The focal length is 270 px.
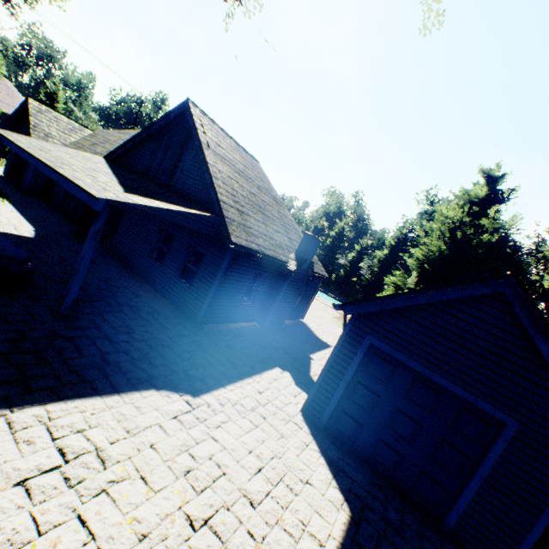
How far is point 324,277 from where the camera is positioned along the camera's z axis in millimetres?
18500

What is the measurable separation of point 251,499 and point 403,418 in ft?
13.8

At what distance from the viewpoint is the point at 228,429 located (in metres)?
6.07

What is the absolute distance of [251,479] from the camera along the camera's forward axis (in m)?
5.15

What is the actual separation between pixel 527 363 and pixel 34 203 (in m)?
22.2

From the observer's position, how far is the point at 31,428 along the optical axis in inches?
165

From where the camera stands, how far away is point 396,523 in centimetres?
576

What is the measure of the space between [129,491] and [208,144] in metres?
11.1

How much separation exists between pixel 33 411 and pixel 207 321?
6.43 meters

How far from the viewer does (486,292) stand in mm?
5918

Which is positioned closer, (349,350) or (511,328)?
(511,328)

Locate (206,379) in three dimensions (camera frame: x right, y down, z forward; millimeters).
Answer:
(-1844, 2841, 7422)

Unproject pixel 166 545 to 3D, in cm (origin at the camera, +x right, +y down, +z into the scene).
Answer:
(-141, 355, 361)

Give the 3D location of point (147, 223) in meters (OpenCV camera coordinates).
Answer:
(-5.82, -2.33, 12.53)

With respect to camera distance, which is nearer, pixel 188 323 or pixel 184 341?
pixel 184 341

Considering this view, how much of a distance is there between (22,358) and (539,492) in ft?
34.7

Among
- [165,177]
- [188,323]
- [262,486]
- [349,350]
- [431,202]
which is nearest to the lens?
[262,486]

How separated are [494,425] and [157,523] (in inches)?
269

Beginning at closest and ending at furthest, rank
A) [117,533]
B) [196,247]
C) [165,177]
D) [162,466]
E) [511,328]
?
[117,533]
[162,466]
[511,328]
[196,247]
[165,177]

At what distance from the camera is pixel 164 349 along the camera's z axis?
25.7 feet

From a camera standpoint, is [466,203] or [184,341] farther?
[466,203]

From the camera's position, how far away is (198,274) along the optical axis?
10648mm

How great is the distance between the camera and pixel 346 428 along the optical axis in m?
7.48
